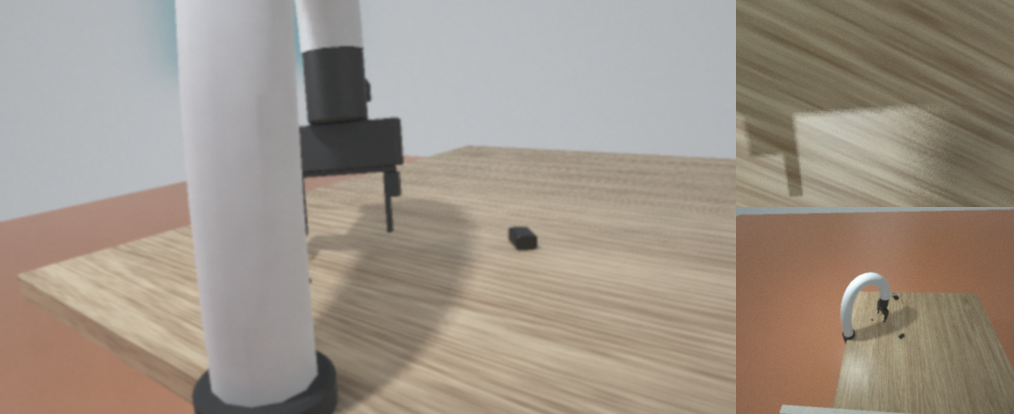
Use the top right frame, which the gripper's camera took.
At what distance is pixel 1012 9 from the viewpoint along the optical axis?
0.165m

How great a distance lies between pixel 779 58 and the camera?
170 mm

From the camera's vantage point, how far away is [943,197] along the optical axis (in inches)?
7.71

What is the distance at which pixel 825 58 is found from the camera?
0.558 feet

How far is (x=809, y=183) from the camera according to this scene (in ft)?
0.626

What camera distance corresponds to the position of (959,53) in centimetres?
17.1
